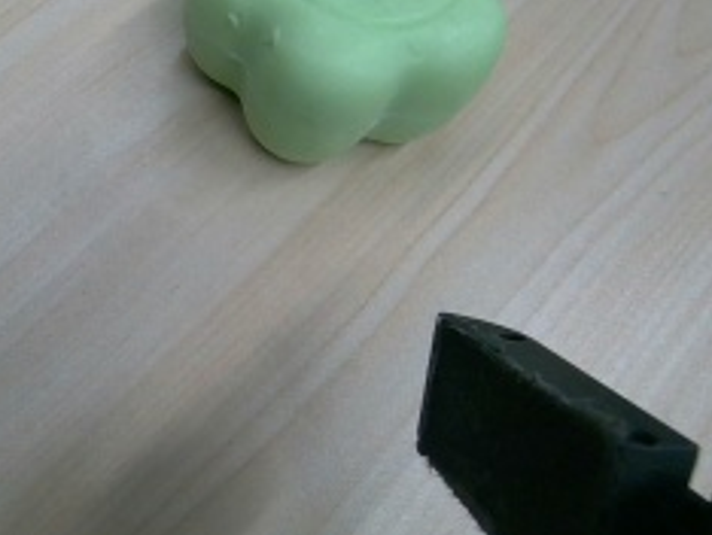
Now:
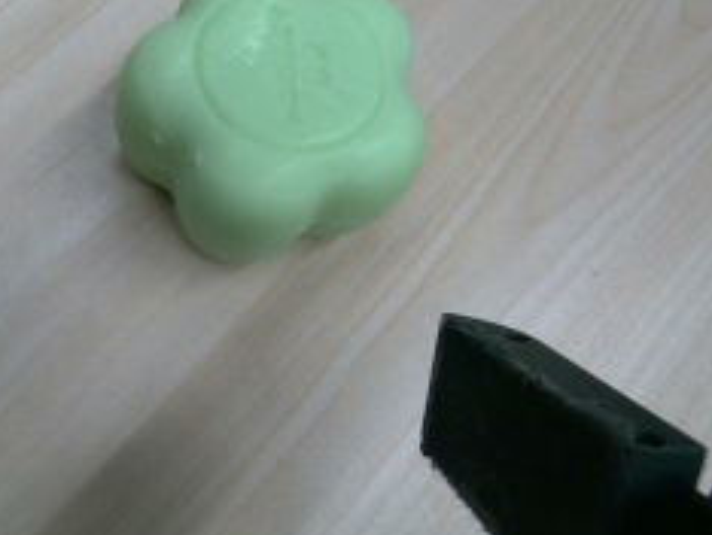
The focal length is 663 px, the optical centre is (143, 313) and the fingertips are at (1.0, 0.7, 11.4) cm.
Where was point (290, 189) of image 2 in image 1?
[371, 68]
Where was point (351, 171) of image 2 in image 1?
[432, 53]
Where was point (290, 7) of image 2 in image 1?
out of view
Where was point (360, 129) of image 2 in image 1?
[442, 10]
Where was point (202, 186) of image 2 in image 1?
[279, 66]
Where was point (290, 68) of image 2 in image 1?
out of view
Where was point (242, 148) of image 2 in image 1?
[323, 24]
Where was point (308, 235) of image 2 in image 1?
[376, 137]
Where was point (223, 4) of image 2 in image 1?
out of view
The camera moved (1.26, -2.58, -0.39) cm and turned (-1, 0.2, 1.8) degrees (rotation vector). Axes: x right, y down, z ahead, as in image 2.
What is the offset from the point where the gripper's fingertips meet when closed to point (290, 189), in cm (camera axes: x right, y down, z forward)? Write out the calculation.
Same point in image 1: (371, 68)
Lens distortion: small
Without the rotation = (371, 68) rotated by (1, -0.2, -1.8) degrees = (362, 48)
Shift in y = 48 - 189 = -141 px
Pixels from centre = 48 - 313 = -265 px
Depth = (focal length * move down - pixels from centre * move ahead) / shift = (663 * (-2.58) - (-265) * (-0.39)) / (-141) = (-1710.54 - 103.35) / (-141) = -1813.89 / (-141) = 12.9 cm
Right of the camera = (x - centre x) * depth / focal length = (290 - 143) * 12.9 / 663 = 2.9 cm
Down from the camera = (y - centre y) * depth / focal length = (189 - 313) * 12.9 / 663 = -2.4 cm
Offset = (right, down, depth) - fingertips = (2.9, -2.4, 12.9) - (1.0, 0.7, 11.4) = (1.9, -3.1, 1.5) cm
If I closed now, would that point be between the fingertips? no
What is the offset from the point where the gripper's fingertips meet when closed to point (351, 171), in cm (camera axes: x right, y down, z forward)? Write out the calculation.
Same point in image 1: (432, 53)
Lens distortion: small
Without the rotation = (432, 53) rotated by (1, -0.2, -1.8) degrees = (423, 31)
Shift in y = 31 - 171 = -140 px
Pixels from centre = 31 - 313 = -282 px
Depth = (focal length * move down - pixels from centre * move ahead) / shift = (663 * (-2.58) - (-282) * (-0.39)) / (-140) = (-1710.54 - 109.98) / (-140) = -1820.52 / (-140) = 13.0 cm
Right of the camera = (x - centre x) * depth / focal length = (351 - 143) * 13.0 / 663 = 4.1 cm
Down from the camera = (y - centre y) * depth / focal length = (171 - 313) * 13.0 / 663 = -2.8 cm
Offset = (right, down, depth) - fingertips = (4.1, -2.8, 13.0) - (1.0, 0.7, 11.4) = (3.1, -3.5, 1.6) cm
If I closed now, would that point be between the fingertips? no
